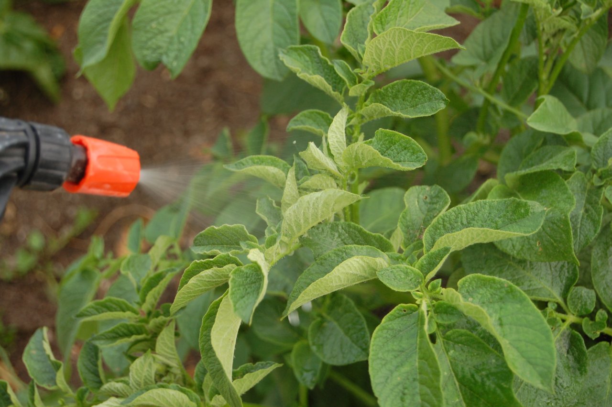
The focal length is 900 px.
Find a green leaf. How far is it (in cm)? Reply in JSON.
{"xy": [483, 223], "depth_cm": 34.8}
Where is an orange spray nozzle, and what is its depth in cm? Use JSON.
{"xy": [106, 168], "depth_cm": 44.2}
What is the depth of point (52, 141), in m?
0.43
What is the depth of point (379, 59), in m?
0.36
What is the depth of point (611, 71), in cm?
46.8
